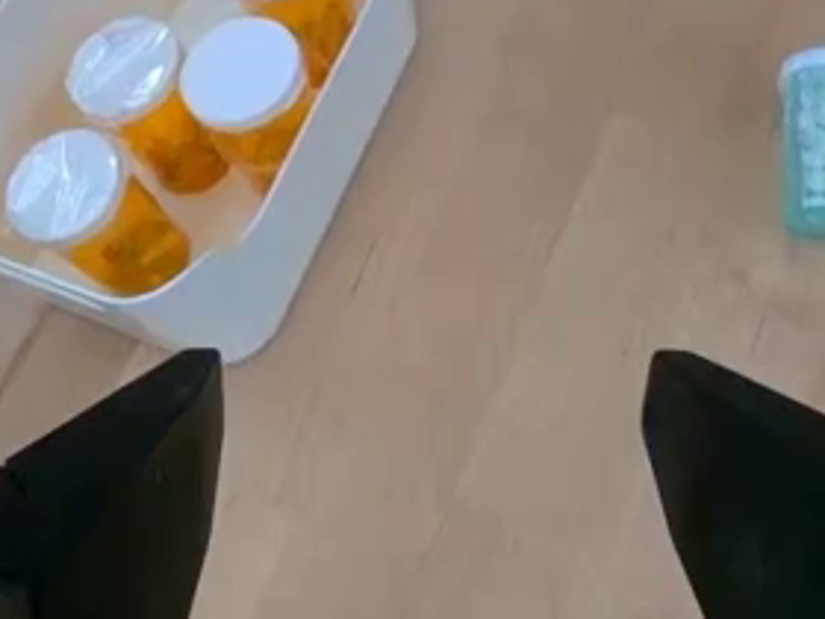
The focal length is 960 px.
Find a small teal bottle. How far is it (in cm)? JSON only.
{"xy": [820, 75], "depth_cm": 33.4}
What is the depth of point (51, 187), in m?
0.343
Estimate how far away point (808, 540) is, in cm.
7.4
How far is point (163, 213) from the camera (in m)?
0.382
